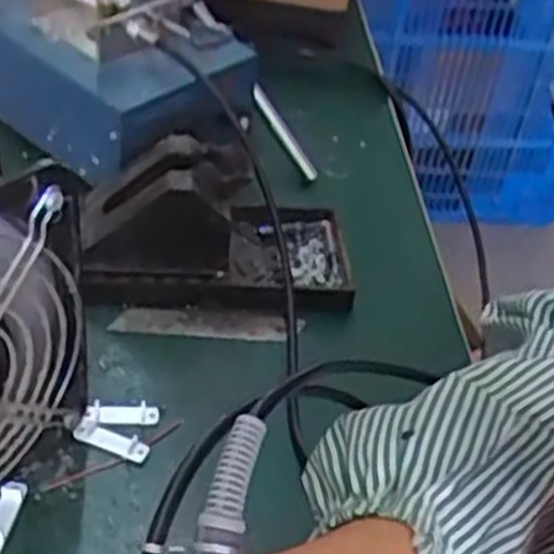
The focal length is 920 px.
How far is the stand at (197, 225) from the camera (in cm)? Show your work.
Edge pixels: (80, 220), (340, 234)
Real size ~ 14.1 cm
Size in pixels = sqrt((340 - 80)**2 + (234 - 220)**2) = 260 px
Distance from the camera = focal length * real size / size in pixels = 920 * 14.1 / 260 = 49.9 cm
